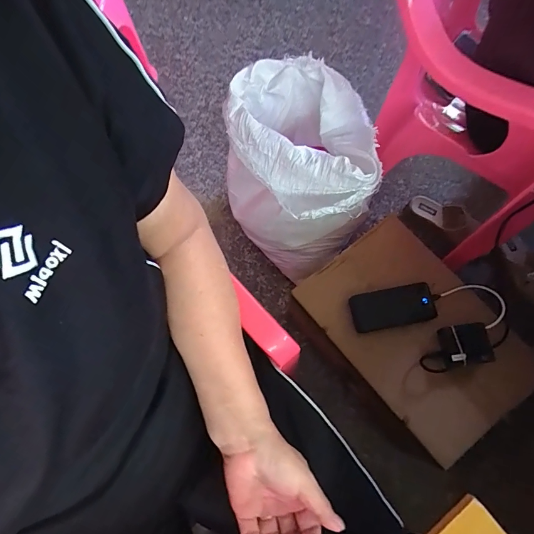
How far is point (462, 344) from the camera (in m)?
0.66
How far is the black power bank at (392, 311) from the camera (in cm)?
71.3
